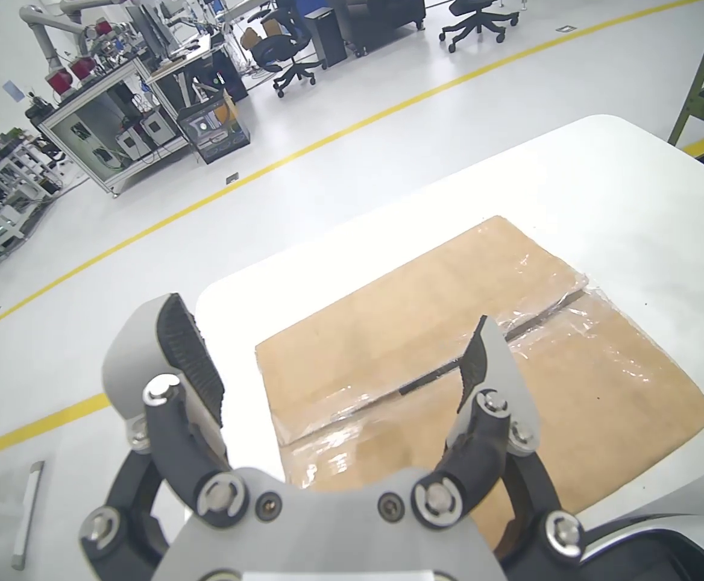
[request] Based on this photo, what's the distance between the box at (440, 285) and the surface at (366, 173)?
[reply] 1.69 metres.
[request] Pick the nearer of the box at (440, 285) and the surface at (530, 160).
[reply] The box at (440, 285).
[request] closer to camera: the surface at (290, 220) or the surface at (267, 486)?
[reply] The surface at (267, 486).
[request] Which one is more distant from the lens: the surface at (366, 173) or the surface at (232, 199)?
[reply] The surface at (232, 199).
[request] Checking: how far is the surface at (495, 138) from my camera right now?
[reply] 1.69 metres.
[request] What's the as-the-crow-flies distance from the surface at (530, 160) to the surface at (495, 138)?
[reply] 1.34 metres.
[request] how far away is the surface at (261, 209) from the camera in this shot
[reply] 1.92 metres.
